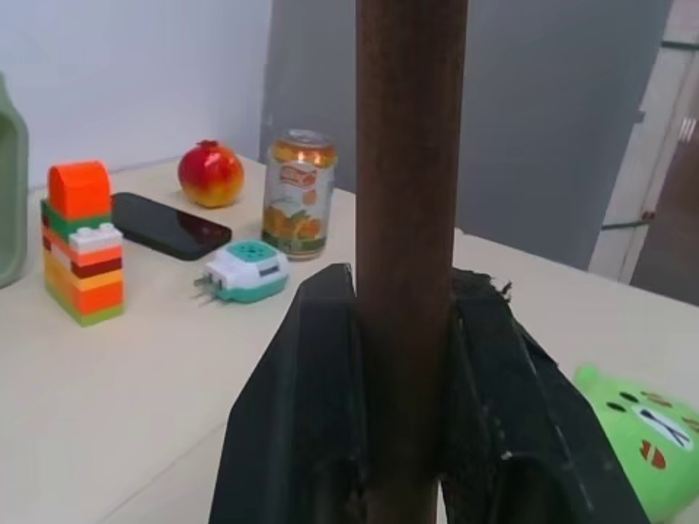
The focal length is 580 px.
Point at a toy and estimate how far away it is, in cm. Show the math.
Location: (83, 271)
Edge pixels: (76, 164), (88, 325)
Size in pixels = √((88 - 76)² + (325 - 164)²) = 161 px
Actual size ≈ 11.2 cm
Distance from the camera = focal length × actual size / size in pixels = 580 × 11.2 / 161 = 40.3 cm
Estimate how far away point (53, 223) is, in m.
0.397
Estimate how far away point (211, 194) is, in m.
0.613
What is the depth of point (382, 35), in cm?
6.5
